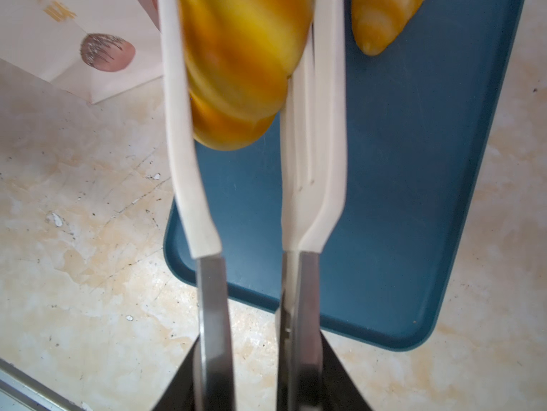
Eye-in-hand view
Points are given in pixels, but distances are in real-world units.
From the spot at (93, 366) to the spot at (437, 65) it is eighteen inches.
From the viewpoint of this photo, the spot at (93, 366) is ten inches away.
Between the spot at (89, 94) and the spot at (382, 172), the distance is twelve inches.
In this image, the depth of the spot at (89, 94) is roughly nine inches.
The spot at (19, 17) and the spot at (437, 65) differ in depth, and the closer of them is the spot at (19, 17).
